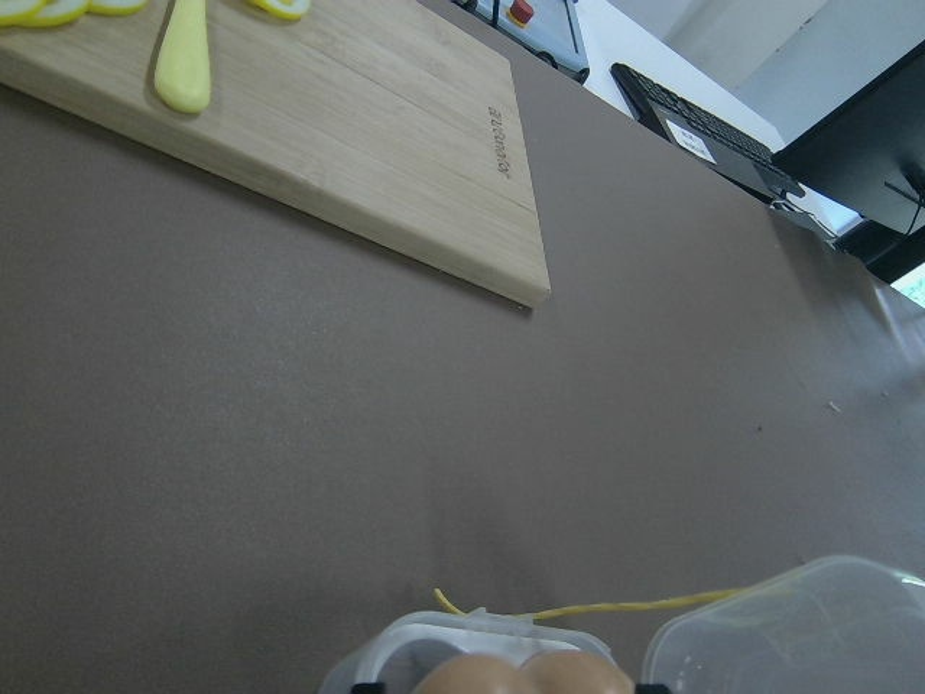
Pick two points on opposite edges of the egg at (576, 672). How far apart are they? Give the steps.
Real span ≈ 2.1 cm
Endpoints: (522, 672), (622, 672)
Span in the image = 622 − 522 = 100 px
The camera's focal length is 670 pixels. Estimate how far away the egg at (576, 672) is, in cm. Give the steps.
Distance = focal length × real span ÷ span in the image = 670 × 2.1 ÷ 100 = 14.1 cm
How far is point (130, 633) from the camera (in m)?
0.18
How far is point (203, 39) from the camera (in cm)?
30.0
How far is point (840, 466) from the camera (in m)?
0.51
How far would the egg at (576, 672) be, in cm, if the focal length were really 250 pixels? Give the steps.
Distance = focal length × real span ÷ span in the image = 250 × 2.1 ÷ 100 = 5.2 cm
